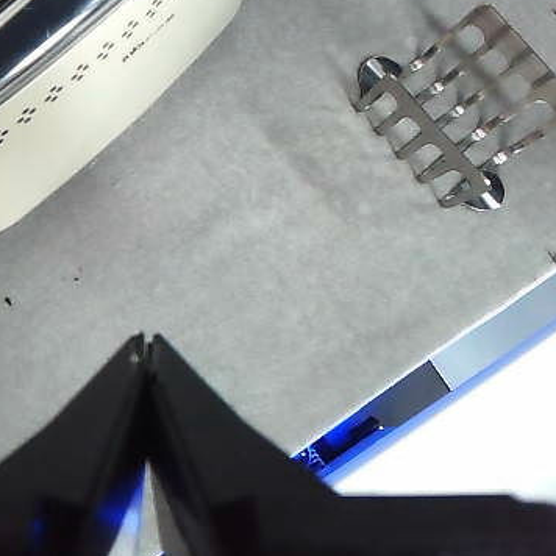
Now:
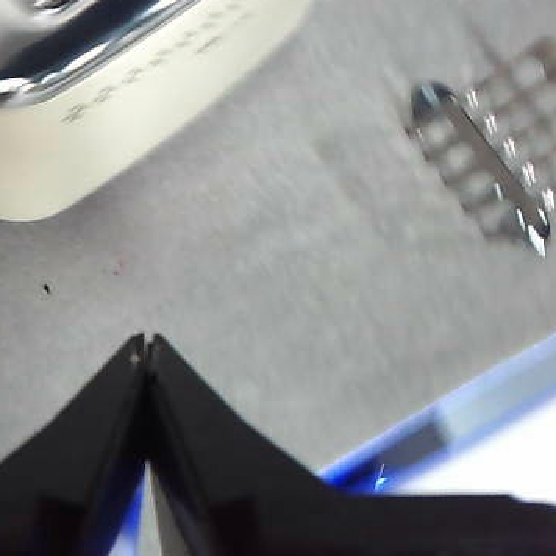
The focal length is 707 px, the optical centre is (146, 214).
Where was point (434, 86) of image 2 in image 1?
[380, 60]
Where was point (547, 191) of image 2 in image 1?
[499, 155]
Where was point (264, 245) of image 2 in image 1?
[222, 237]
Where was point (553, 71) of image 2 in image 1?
[493, 37]
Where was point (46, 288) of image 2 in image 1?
[7, 300]
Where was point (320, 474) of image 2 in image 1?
[295, 456]
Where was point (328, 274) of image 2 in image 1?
[288, 258]
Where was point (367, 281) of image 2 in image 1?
[327, 262]
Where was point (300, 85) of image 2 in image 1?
[245, 72]
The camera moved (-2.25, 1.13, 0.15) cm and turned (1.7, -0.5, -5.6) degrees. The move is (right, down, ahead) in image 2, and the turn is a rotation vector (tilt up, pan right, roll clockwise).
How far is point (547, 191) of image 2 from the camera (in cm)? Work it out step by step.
In image 1: (499, 155)
Lens distortion: small
Without the rotation = (499, 155) rotated by (-1.7, 0.5, 5.6) degrees = (509, 211)
Parallax in x = 509 - 547 = -38 px
Pixels from centre = 509 - 146 = 363 px
Depth = (focal length × move right - pixels from centre × move ahead) / parallax = (707 × (-2.25) - 363 × 0.15) / (-38) = (-1590.75 - 54.45) / (-38) = -1645.2 / (-38) = 43.3 cm
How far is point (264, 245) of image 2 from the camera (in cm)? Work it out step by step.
In image 1: (222, 237)
Lens distortion: small
Without the rotation = (222, 237) rotated by (-1.7, 0.5, 5.6) degrees = (225, 266)
Parallax in x = 225 - 264 = -39 px
Pixels from centre = 225 - 146 = 79 px
Depth = (focal length × move right - pixels from centre × move ahead) / parallax = (707 × (-2.25) - 79 × 0.15) / (-39) = (-1590.75 - 11.85) / (-39) = -1602.6 / (-39) = 41.1 cm
